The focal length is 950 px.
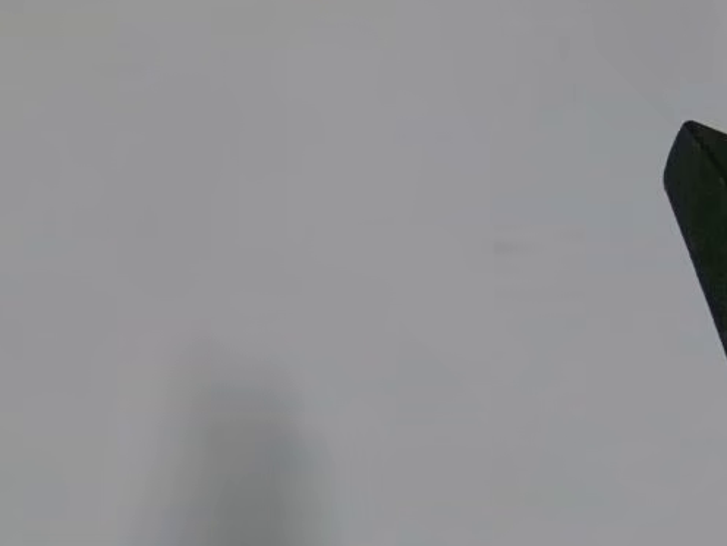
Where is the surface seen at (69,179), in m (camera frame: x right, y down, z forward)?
(-0.078, -0.024, 0.243)

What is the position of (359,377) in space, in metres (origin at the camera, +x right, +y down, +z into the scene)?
(-0.002, 0.025, 0.239)

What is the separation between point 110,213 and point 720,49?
291mm

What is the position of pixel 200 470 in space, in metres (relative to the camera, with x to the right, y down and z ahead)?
(-0.036, 0.042, 0.206)

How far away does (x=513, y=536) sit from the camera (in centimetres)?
22.8

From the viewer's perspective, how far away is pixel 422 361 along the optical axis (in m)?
0.250

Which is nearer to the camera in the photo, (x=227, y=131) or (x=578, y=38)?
(x=227, y=131)

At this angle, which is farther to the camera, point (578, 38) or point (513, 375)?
point (578, 38)

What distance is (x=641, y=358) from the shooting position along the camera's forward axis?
0.281 meters

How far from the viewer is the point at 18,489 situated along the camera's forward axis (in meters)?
0.188

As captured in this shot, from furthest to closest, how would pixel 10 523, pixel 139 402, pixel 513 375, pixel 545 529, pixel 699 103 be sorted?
pixel 699 103 > pixel 513 375 > pixel 545 529 > pixel 139 402 > pixel 10 523

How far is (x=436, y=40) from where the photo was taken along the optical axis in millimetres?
348

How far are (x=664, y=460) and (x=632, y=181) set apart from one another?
109 mm

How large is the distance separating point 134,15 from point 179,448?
0.154m

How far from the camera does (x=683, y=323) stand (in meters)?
0.298

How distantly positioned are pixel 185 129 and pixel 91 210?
1.75 inches

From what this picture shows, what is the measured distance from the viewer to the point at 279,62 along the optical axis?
307 mm

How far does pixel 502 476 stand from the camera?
23.7 centimetres

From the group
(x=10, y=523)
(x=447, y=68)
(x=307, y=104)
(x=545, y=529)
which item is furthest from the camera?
(x=447, y=68)

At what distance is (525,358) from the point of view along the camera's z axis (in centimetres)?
26.5

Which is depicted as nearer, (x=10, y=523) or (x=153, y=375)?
(x=10, y=523)

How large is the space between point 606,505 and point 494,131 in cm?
13.2

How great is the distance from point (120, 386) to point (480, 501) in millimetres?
87
